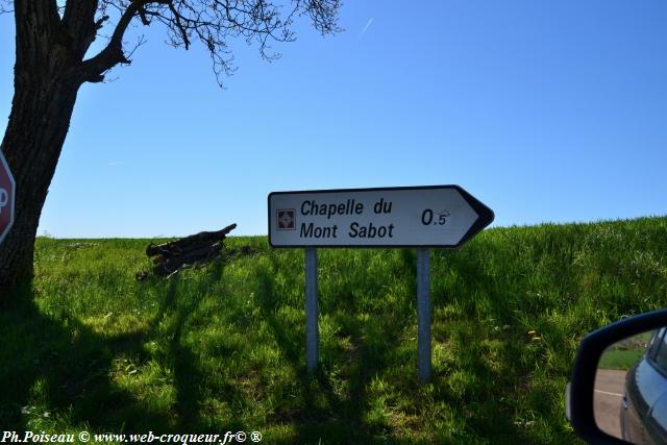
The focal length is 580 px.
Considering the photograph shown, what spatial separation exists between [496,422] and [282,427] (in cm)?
162

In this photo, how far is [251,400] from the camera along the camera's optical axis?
500 centimetres

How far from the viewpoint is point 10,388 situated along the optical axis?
18.7 feet

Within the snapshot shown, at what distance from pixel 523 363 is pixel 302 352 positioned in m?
2.10

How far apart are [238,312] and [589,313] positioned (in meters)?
3.89

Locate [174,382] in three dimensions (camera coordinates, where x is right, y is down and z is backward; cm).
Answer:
(-149, 150, -539)

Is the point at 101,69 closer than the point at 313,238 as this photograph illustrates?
No

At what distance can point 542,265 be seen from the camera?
6.53 metres

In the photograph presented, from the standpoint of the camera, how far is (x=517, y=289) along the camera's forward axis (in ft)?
20.0

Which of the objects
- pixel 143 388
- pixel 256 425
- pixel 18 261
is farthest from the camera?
pixel 18 261

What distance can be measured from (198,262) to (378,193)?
18.9ft

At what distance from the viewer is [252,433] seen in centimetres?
446

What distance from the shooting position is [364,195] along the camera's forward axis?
214 inches

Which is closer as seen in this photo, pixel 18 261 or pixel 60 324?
pixel 60 324

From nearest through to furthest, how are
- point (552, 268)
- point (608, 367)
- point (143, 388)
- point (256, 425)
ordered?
point (608, 367)
point (256, 425)
point (143, 388)
point (552, 268)

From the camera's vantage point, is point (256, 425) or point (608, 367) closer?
point (608, 367)

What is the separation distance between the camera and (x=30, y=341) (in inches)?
274

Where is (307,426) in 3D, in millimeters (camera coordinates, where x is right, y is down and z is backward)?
(-197, 1580, -4453)

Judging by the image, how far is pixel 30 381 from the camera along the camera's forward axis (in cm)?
582

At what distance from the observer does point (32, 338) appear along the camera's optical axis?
7.04 metres

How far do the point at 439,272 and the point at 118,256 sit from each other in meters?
8.01

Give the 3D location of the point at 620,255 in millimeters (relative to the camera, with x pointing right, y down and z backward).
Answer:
(3194, 371, -6406)

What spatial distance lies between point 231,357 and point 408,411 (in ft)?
6.42
